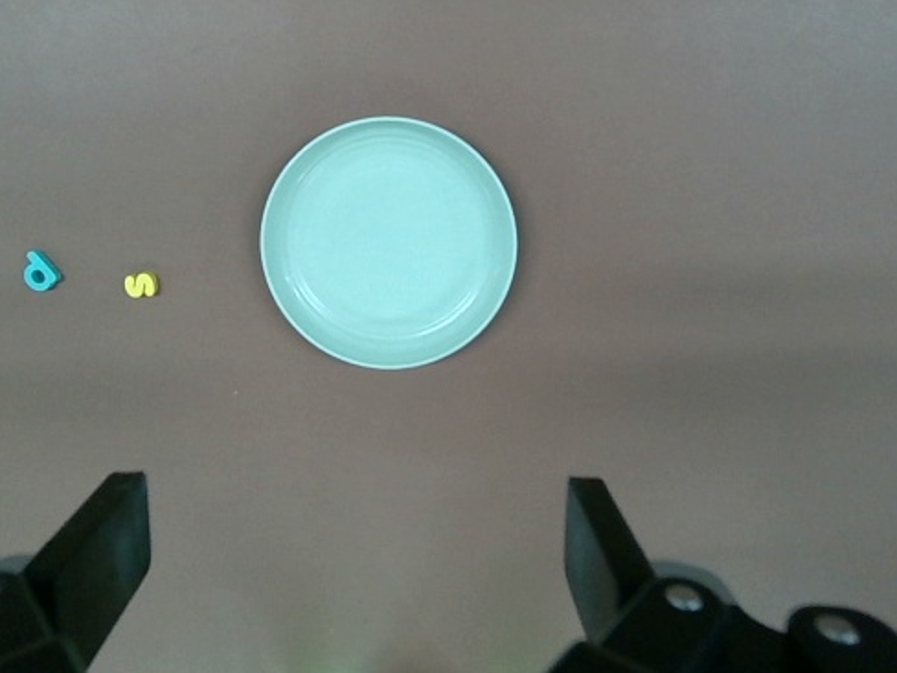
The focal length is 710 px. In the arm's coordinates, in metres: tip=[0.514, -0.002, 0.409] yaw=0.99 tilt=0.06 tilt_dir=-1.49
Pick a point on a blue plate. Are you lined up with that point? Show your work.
Blue plate: at (388, 236)
Where the gripper would land: (416, 231)
Error right in the image ≈ -0.022 m
Error up in the image ≈ -0.004 m
Image right, in the arm's axes = (cos(yaw), sin(yaw)) = (cos(0.99), sin(0.99)) = (0.549, 0.836)
Image up, in the arm's axes = (-sin(yaw), cos(yaw)) = (-0.836, 0.549)
Move = error right × image right + error up × image up = -0.022 × (0.549, 0.836) + (-0.004) × (-0.836, 0.549) = (-0.009, -0.021) m
Target = tip + move = (0.514, -0.002) + (-0.009, -0.021) = (0.505, -0.023) m
Length of the move = √((-0.009)² + (-0.021)²) = 0.023 m
Lined up (within 0.02 m)? 0.023 ≥ 0.02, so no
